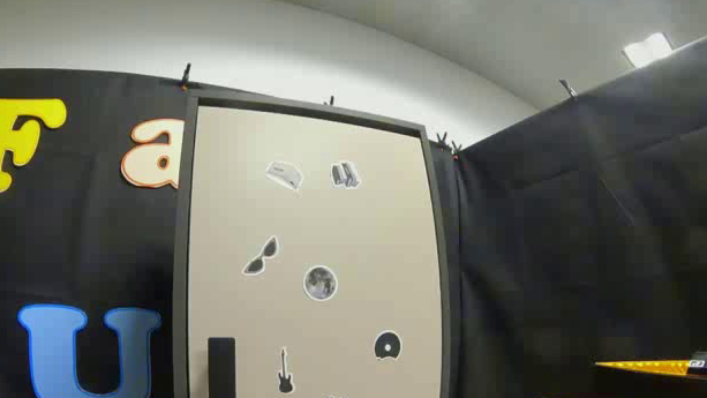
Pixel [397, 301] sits 49 cm from the camera.
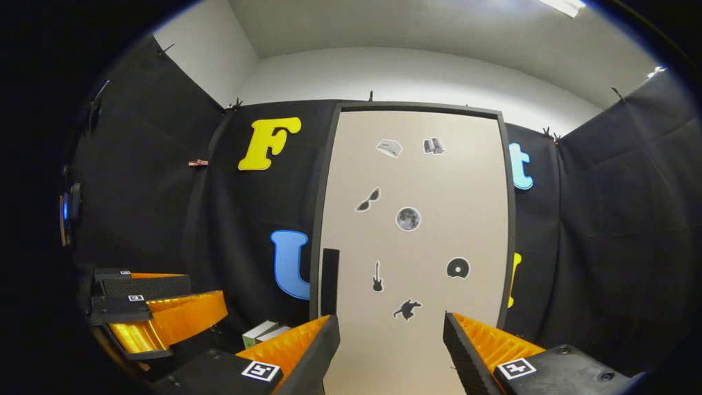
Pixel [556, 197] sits 75 cm from the camera.
